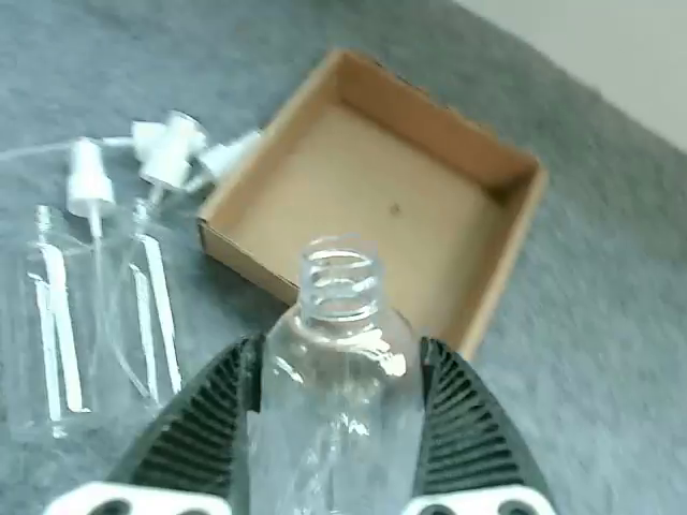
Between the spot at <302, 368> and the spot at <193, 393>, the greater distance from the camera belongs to the spot at <302, 368>.
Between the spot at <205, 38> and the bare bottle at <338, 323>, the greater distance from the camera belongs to the spot at <205, 38>.
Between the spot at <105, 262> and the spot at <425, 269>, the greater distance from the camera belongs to the spot at <425, 269>.
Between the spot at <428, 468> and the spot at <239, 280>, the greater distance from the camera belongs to the spot at <239, 280>.
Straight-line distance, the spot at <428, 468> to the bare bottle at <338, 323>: 4.4 cm.
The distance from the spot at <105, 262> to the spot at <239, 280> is 7.1 cm.
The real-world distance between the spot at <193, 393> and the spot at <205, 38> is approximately 30.8 cm.
